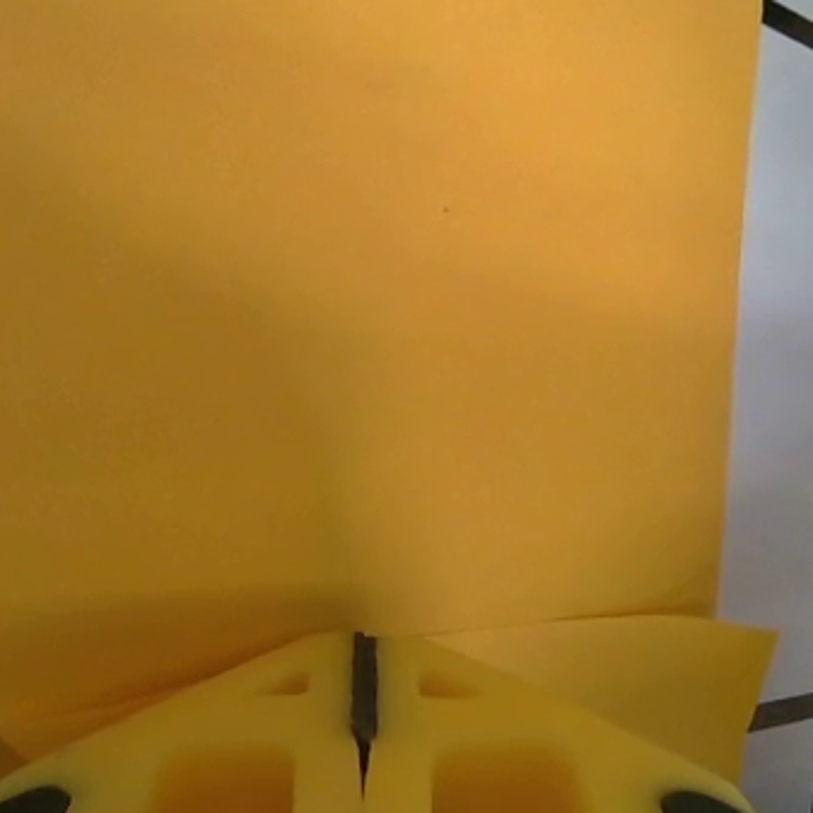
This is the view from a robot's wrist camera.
Aiming the tool tip at the paper at (x=367, y=71) without moving forward requires 0.0 cm to the right and 5.4 cm up.
Along the tool axis, the paper at (x=367, y=71) sits beyond the tool tip by 2.8 cm.
